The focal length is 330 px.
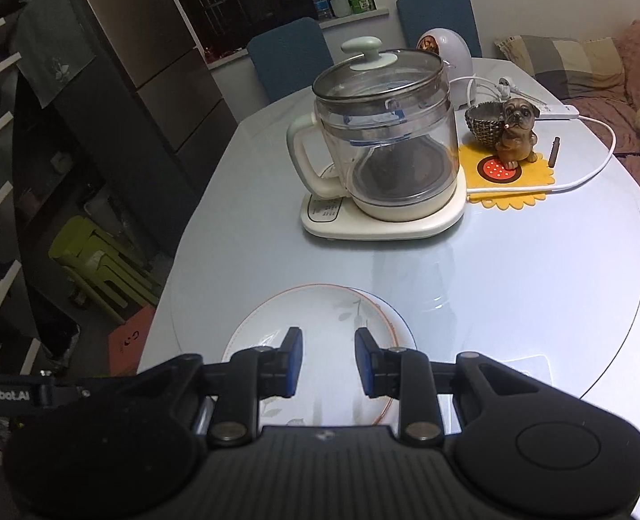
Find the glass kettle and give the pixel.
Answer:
[383, 148]

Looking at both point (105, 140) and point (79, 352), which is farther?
point (79, 352)

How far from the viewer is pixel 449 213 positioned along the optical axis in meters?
0.384

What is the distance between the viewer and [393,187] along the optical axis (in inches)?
14.47

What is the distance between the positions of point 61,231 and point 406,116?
174.9 centimetres

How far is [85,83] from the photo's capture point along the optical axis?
1032 mm

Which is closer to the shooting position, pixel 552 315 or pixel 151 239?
pixel 552 315

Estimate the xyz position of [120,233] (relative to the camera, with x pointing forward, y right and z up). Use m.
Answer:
(1.966, -1.354, 0.173)

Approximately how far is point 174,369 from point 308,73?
160.0 centimetres

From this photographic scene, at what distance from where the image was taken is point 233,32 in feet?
4.694

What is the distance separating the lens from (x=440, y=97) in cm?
29.5

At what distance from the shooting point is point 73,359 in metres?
1.584

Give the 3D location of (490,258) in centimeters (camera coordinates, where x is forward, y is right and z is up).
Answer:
(36.4, 20.5, 0.1)

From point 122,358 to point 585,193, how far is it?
182.4cm

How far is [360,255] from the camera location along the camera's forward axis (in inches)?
17.15

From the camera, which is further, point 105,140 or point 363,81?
point 105,140

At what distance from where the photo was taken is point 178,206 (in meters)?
1.571
